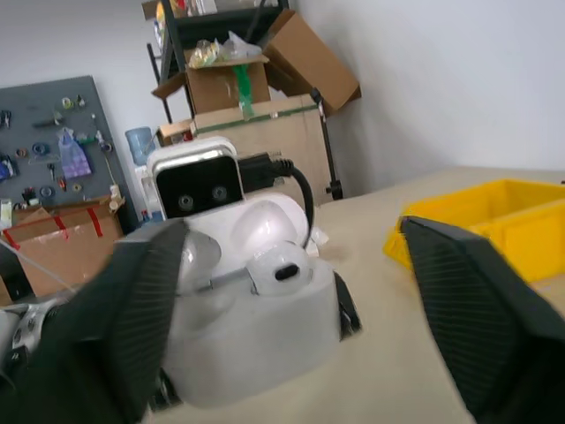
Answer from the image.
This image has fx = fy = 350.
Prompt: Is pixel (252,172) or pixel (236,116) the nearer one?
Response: pixel (252,172)

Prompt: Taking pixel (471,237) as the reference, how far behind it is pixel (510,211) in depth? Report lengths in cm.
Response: 37.2

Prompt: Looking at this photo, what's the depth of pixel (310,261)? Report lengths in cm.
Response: 11.4

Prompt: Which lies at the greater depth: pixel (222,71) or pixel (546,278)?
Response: pixel (222,71)

